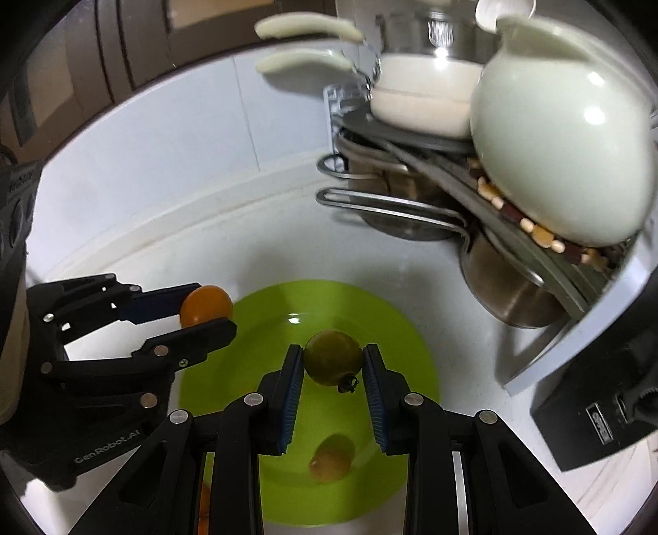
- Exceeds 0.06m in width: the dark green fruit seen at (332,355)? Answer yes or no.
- no
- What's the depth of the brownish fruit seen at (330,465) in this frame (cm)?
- 13.8cm
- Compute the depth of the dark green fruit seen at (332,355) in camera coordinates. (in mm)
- 110mm
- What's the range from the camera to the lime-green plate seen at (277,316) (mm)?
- 241mm
